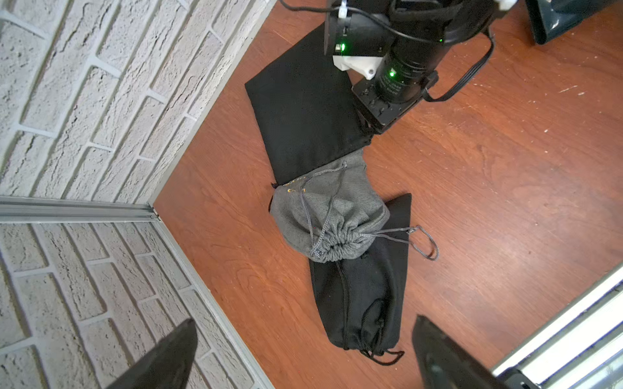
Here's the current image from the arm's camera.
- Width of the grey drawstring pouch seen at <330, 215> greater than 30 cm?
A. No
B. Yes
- A
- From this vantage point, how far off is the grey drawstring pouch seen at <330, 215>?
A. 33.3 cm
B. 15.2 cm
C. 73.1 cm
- A
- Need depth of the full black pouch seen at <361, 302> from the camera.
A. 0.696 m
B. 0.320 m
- B
